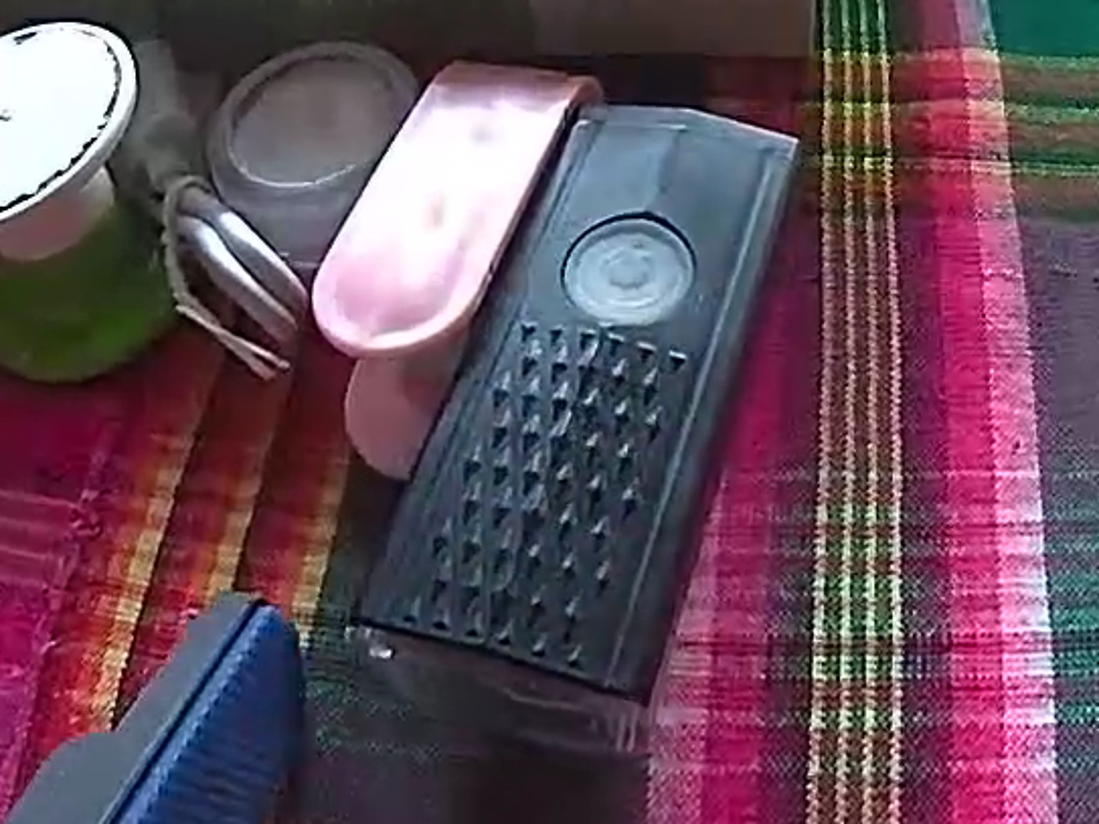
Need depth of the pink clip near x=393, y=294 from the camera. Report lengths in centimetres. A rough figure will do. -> Approximately 12 centimetres.
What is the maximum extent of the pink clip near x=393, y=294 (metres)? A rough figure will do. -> Somewhere around 0.04 metres.
